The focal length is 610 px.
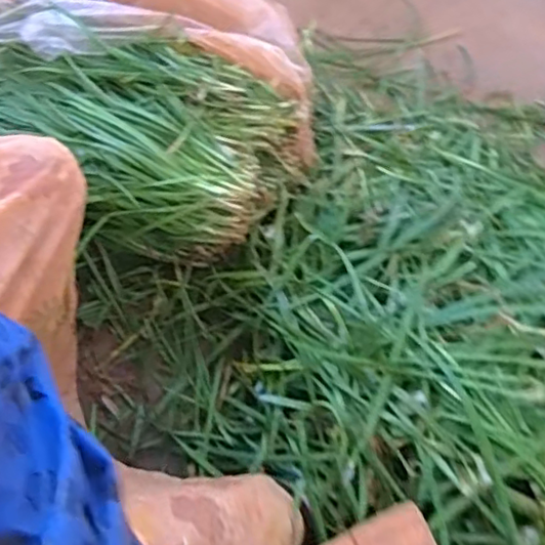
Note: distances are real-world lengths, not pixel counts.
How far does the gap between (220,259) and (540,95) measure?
66.9cm

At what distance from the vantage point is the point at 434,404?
2.351ft

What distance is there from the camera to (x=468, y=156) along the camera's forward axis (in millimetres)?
1021

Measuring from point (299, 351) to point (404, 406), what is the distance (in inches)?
5.19

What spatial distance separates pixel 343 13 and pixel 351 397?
71.5cm

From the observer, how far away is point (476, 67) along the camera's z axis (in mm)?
1113

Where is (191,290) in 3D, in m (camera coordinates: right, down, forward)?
(-0.116, 0.021, 0.859)

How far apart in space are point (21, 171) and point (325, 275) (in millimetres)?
467

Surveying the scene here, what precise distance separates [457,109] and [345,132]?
0.232 metres

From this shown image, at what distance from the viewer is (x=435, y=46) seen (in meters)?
1.111

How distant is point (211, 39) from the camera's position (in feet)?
2.832

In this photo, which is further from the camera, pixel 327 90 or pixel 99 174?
pixel 327 90

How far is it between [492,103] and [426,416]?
0.622 metres

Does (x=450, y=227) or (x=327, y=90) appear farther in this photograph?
(x=327, y=90)

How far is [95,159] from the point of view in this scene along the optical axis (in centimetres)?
78.2

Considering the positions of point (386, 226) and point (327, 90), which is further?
point (327, 90)

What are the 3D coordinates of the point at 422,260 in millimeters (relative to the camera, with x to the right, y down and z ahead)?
(182, -22, 814)

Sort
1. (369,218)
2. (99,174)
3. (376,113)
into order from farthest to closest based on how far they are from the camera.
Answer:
(376,113)
(369,218)
(99,174)

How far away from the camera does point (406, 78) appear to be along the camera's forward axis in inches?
42.31

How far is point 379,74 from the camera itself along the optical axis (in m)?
1.072

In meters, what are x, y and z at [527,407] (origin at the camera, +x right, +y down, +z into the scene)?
(0.242, 0.123, 0.686)

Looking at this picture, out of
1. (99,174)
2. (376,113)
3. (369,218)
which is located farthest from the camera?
(376,113)

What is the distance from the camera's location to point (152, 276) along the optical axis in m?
0.877
